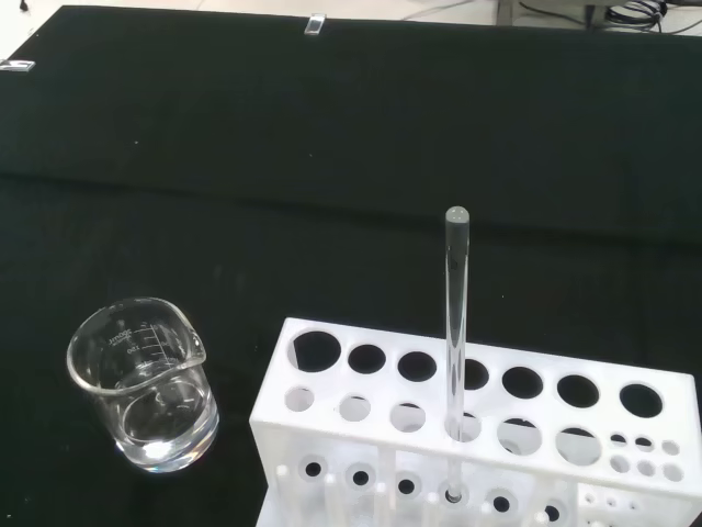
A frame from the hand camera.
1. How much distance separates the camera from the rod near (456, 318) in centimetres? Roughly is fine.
26 cm
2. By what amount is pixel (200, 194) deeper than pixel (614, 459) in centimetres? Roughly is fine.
28 cm
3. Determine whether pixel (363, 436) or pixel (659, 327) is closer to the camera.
pixel (363, 436)
